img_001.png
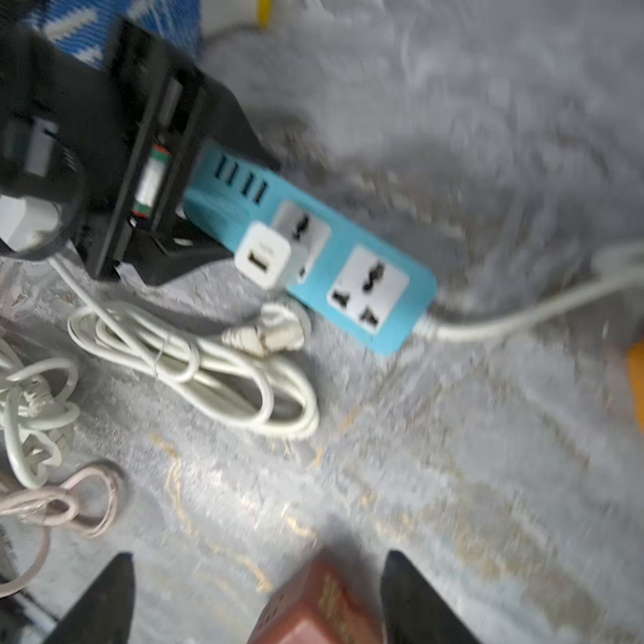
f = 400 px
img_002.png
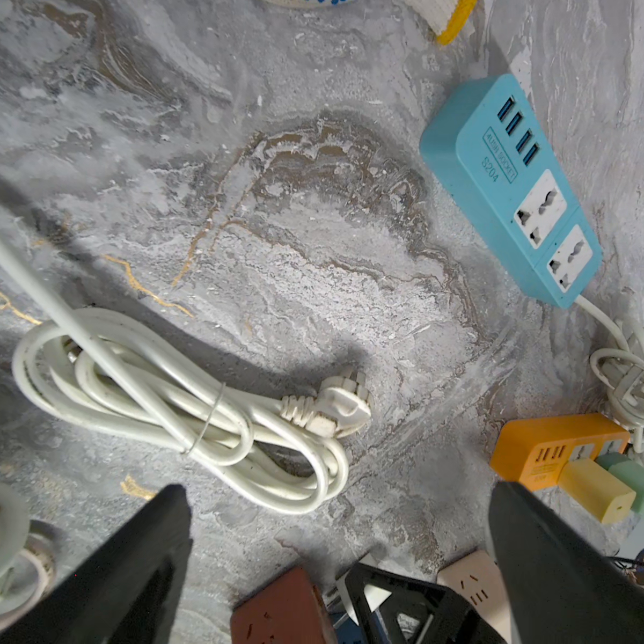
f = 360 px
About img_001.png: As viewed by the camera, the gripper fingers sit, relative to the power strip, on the right.
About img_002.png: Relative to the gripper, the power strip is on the right.
